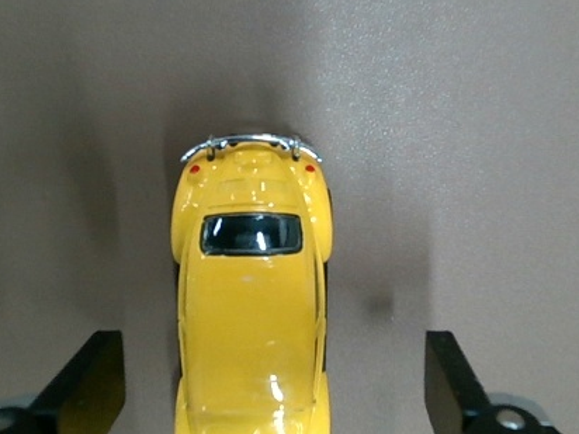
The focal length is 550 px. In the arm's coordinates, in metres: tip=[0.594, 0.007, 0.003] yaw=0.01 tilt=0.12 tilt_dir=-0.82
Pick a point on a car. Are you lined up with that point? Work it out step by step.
Car: at (249, 319)
Going straight down, the gripper lands at: (275, 345)
Offset right in the picture ≈ -0.006 m
Offset up in the picture ≈ 0.022 m
Picture right, in the arm's axes = (cos(yaw), sin(yaw)) = (cos(0.01), sin(0.01)) = (1.000, 0.010)
Picture up, in the arm's axes = (-sin(yaw), cos(yaw)) = (-0.010, 1.000)
Move = offset right * picture right + offset up * picture up = -0.006 * (1.000, 0.010) + 0.022 * (-0.010, 1.000) = (-0.006, 0.022) m
Target = tip + move = (0.594, 0.007) + (-0.006, 0.022) = (0.588, 0.029) m
Length of the move = sqrt((-0.006)^2 + 0.022^2) = 0.023 m
Lined up (within 0.02 m)? 0.023 >= 0.02, so no
